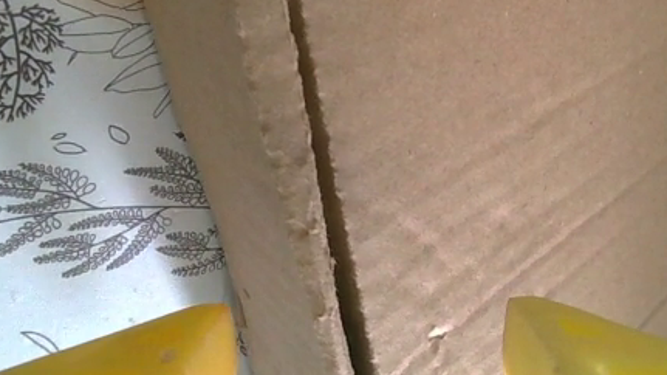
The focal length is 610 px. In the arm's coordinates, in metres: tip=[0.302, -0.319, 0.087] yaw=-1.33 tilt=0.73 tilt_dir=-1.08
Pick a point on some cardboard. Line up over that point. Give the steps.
Cardboard: pixel (483, 68)
Going straight down, the gripper lands at: (298, 278)
Error right in the image ≈ 0.041 m
Error up in the image ≈ 0.033 m
Image right, in the arm's axes = (cos(yaw), sin(yaw)) = (cos(-1.33), sin(-1.33)) = (0.238, -0.971)
Image up, in the arm's axes = (-sin(yaw), cos(yaw)) = (0.971, 0.238)
Move = error right × image right + error up × image up = 0.041 × (0.238, -0.971) + 0.033 × (0.971, 0.238) = (0.042, -0.032) m
Target = tip + move = (0.302, -0.319) + (0.042, -0.032) = (0.344, -0.351) m
Length of the move = √(0.042² + (-0.032)²) = 0.053 m
Lined up before the move (within 0.02 m)? 0.053 ≥ 0.02, so no
